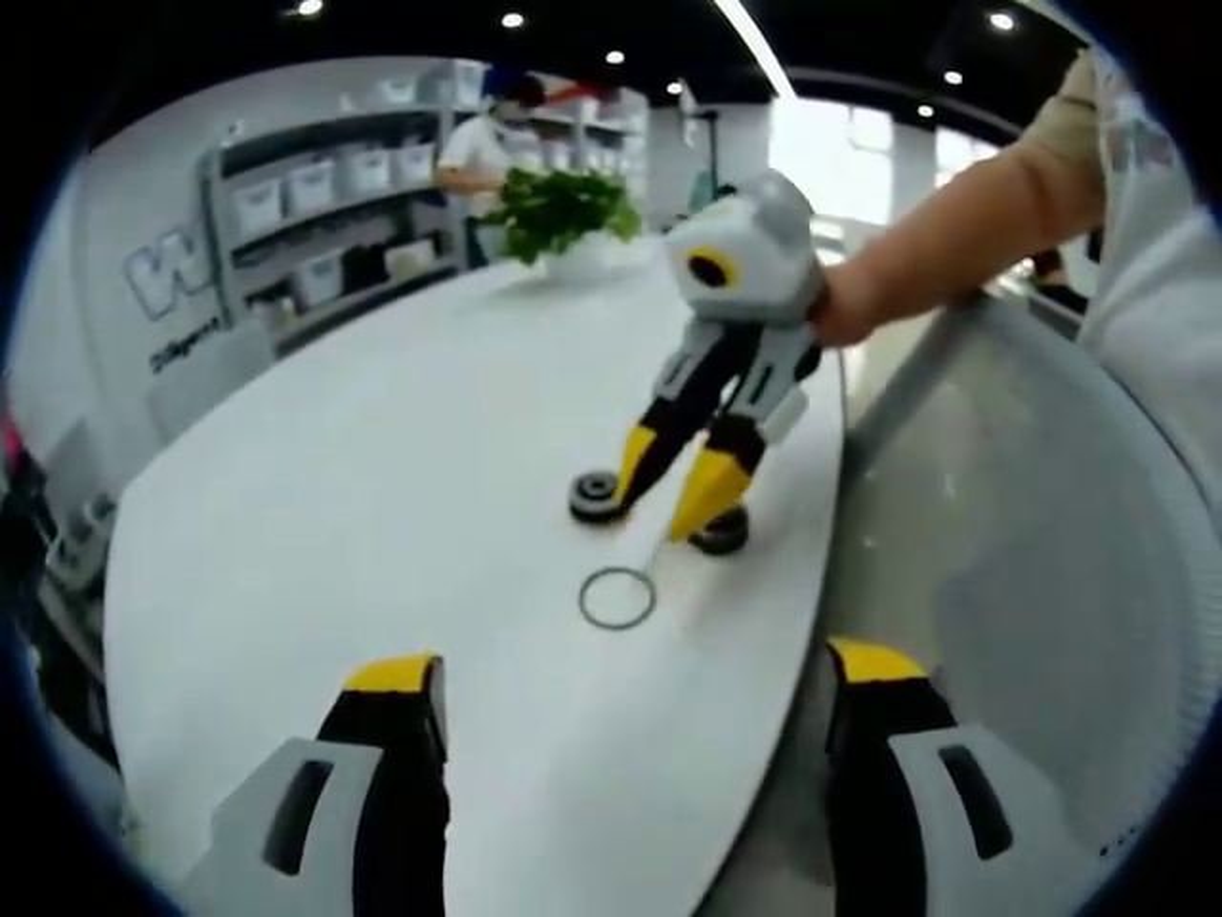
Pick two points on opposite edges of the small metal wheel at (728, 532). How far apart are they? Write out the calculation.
Real size ≈ 3.5 cm
Opposite edges: (703, 552), (747, 518)
Apparent size = sqrt((747 - 703)^2 + (552 - 518)^2) = 56 px
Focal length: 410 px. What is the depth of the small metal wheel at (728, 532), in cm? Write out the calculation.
Distance from the camera = focal length * real size / apparent size = 410 * 3.5 / 56 = 25.6 cm
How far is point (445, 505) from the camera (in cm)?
30.3
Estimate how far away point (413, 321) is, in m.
0.788
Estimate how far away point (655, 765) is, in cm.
15.3
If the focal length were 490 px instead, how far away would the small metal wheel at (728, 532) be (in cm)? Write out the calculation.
Distance from the camera = focal length * real size / apparent size = 490 * 3.5 / 56 = 30.6 cm
